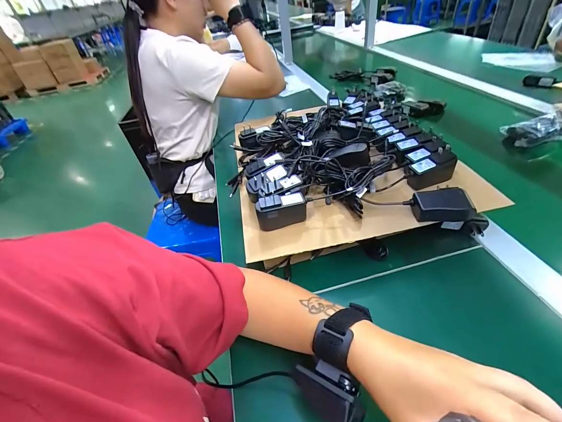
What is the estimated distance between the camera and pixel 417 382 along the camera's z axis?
19.2 centimetres

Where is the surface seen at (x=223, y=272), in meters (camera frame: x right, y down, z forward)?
(-0.066, 0.071, 0.317)

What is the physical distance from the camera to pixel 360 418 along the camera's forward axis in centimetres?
23.4

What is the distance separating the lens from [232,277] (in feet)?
1.036

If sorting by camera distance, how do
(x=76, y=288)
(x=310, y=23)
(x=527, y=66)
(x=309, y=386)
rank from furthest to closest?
(x=310, y=23) > (x=527, y=66) > (x=309, y=386) > (x=76, y=288)

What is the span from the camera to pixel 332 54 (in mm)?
1999

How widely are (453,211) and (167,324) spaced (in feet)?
1.193

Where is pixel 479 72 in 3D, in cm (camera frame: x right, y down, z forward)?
(81.6, -57.0, 112.7)

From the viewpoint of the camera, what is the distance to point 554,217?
534 millimetres

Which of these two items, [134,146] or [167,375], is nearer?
[167,375]

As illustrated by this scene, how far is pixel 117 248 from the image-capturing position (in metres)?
0.211

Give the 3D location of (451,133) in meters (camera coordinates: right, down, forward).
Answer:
(0.495, -0.226, 0.796)

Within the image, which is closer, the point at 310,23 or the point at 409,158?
the point at 409,158

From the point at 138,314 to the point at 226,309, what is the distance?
0.103 meters

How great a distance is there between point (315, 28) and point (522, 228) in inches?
83.57

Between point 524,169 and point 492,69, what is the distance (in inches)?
27.85

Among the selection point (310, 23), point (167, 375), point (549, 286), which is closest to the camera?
point (167, 375)

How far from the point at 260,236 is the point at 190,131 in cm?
52.9

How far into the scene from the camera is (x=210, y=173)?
33.83 inches

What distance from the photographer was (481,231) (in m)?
0.419

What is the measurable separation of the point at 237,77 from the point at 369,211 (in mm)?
492

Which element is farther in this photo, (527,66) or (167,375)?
(527,66)

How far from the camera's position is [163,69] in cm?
69.3
